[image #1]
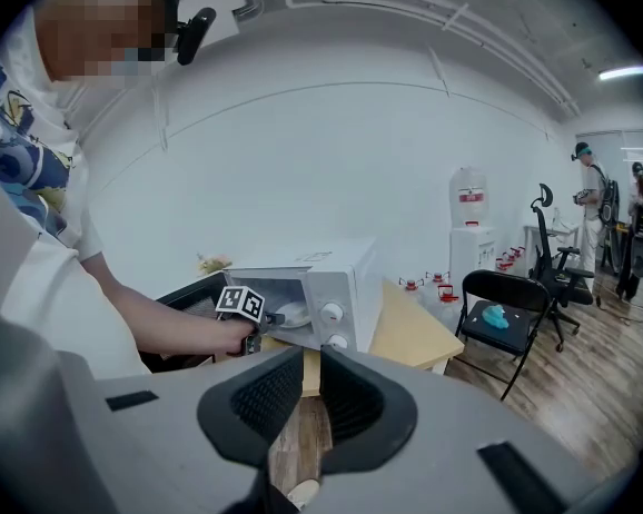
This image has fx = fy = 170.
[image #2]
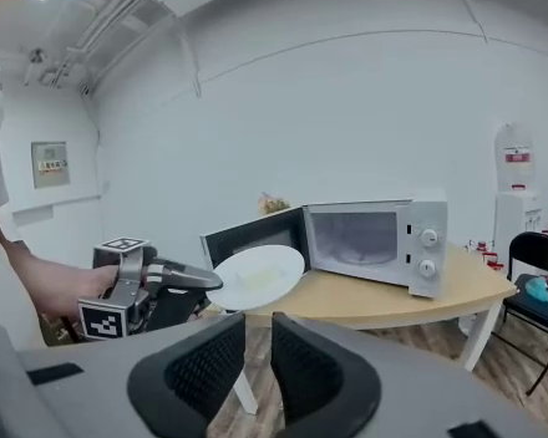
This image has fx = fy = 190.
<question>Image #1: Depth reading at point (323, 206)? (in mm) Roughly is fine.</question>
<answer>1165 mm</answer>
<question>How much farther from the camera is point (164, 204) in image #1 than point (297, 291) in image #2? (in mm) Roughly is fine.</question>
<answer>489 mm</answer>
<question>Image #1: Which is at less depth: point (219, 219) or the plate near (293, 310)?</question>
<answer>the plate near (293, 310)</answer>
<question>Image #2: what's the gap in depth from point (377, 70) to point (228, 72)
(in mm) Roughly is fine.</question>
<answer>265 mm</answer>
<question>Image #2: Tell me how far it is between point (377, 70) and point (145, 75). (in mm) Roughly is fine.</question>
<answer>2310 mm</answer>
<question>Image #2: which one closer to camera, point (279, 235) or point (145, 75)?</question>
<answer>point (279, 235)</answer>
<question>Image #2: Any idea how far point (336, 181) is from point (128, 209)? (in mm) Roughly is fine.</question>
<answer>2145 mm</answer>
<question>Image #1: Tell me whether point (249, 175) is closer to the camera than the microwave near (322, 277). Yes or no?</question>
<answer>no</answer>
